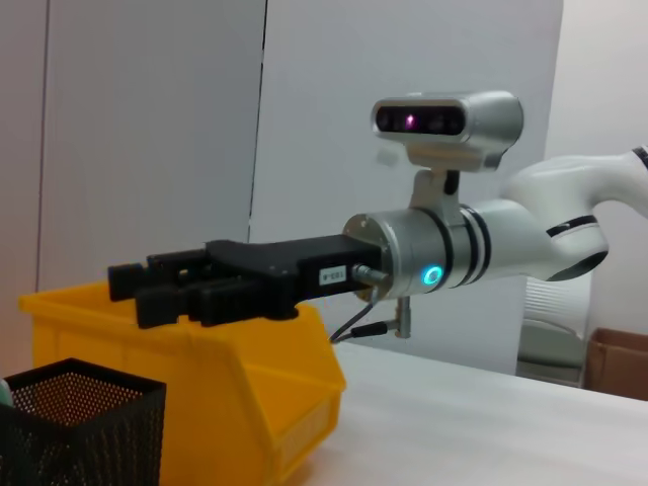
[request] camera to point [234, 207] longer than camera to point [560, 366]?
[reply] No.
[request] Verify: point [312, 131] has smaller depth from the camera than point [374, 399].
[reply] No.
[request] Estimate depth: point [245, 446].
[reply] 401 mm.
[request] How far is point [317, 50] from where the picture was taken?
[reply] 875 mm.
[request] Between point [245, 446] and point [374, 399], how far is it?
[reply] 276 mm.
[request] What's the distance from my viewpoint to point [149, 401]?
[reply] 327 mm.
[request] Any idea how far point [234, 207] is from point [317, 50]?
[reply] 251 mm.
